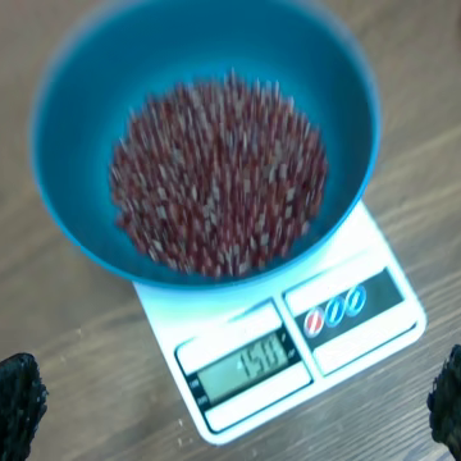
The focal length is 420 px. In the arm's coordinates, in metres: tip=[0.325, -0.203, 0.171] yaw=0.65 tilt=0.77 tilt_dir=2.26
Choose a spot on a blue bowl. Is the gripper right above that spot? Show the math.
Blue bowl: at (151, 44)
Spot straight below the gripper: (252, 370)
Error right in the picture ≈ -0.060 m
Error up in the picture ≈ 0.182 m
Picture right, in the arm's axes = (cos(yaw), sin(yaw)) = (cos(0.65), sin(0.65)) = (0.796, 0.605)
Picture up, in the arm's axes = (-sin(yaw), cos(yaw)) = (-0.605, 0.796)
Move = error right * picture right + error up * picture up = -0.060 * (0.796, 0.605) + 0.182 * (-0.605, 0.796) = (-0.158, 0.109) m
New position = tip + move = (0.325, -0.203) + (-0.158, 0.109) = (0.167, -0.094) m
Length of the move = sqrt((-0.158)^2 + 0.109^2) = 0.192 m
Lined up (within 0.02 m)? 0.192 >= 0.02, so no
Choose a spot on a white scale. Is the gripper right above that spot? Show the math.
White scale: at (265, 339)
Spot straight below the gripper: (252, 370)
Error right in the picture ≈ 0.008 m
Error up in the picture ≈ 0.018 m
Picture right, in the arm's axes = (cos(yaw), sin(yaw)) = (cos(0.65), sin(0.65)) = (0.796, 0.605)
Picture up, in the arm's axes = (-sin(yaw), cos(yaw)) = (-0.605, 0.796)
Move = error right * picture right + error up * picture up = 0.008 * (0.796, 0.605) + 0.018 * (-0.605, 0.796) = (-0.005, 0.019) m
New position = tip + move = (0.325, -0.203) + (-0.005, 0.019) = (0.320, -0.184) m
Length of the move = sqrt((-0.005)^2 + 0.019^2) = 0.01965 m
Lined up (within 0.02 m)? 0.01965 < 0.02, so yes
